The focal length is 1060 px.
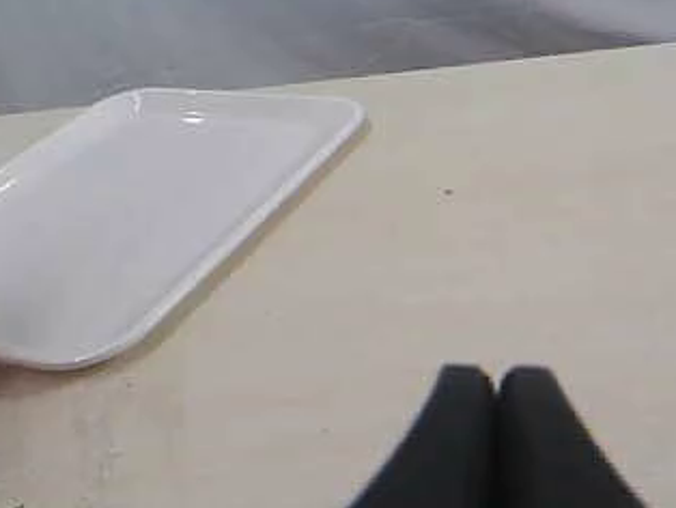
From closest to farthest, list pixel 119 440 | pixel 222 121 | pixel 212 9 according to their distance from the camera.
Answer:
pixel 119 440 < pixel 222 121 < pixel 212 9

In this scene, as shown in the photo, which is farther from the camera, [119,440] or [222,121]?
[222,121]

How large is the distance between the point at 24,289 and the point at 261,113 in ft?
0.647

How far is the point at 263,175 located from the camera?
0.630 metres

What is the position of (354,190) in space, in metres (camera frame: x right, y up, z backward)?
(0.009, 0.036, -0.596)

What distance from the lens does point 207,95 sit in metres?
0.729

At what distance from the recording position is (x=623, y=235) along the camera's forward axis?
50.5 cm

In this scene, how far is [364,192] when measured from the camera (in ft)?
1.946

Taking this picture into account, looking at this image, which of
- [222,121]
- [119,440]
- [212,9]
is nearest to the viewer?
[119,440]

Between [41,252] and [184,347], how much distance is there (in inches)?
5.61

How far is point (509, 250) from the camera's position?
0.515m

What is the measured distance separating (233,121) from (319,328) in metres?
0.249

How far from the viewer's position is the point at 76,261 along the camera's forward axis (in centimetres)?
58.8

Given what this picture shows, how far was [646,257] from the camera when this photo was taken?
0.486m

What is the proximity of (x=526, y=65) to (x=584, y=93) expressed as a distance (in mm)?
64

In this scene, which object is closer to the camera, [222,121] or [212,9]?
[222,121]

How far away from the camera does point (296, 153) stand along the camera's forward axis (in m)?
0.643

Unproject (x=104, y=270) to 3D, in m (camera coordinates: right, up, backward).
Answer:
(-0.120, -0.008, -0.576)

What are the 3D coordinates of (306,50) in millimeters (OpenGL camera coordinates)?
(-36, 231, -1202)

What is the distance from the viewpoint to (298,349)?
0.483m

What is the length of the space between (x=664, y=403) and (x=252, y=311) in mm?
203
